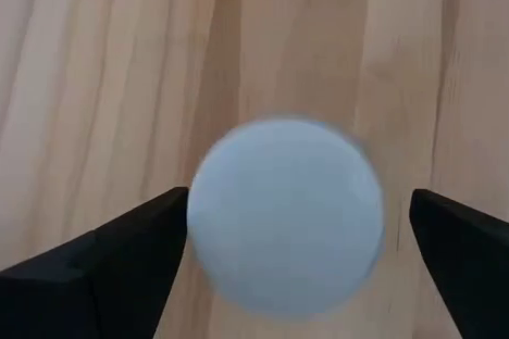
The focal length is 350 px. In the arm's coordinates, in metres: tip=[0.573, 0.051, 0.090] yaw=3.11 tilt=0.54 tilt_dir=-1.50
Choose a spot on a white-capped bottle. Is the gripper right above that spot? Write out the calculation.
White-capped bottle: at (286, 214)
Going straight down, the gripper lands at: (307, 208)
Offset right in the image ≈ -0.006 m
Offset up in the image ≈ -0.001 m
Image right, in the arm's axes = (cos(yaw), sin(yaw)) = (cos(3.11), sin(3.11)) = (-1.000, 0.032)
Image up, in the arm's axes = (-sin(yaw), cos(yaw)) = (-0.032, -1.000)
Move = offset right × image right + offset up × image up = -0.006 × (-1.000, 0.032) + (-0.001) × (-0.032, -1.000) = (0.006, 0.001) m
New position = tip + move = (0.573, 0.051) + (0.006, 0.001) = (0.579, 0.052) m
Length of the move = √(0.006² + 0.001²) = 0.006 m
Lined up (within 0.02 m)? 0.006 < 0.02, so yes
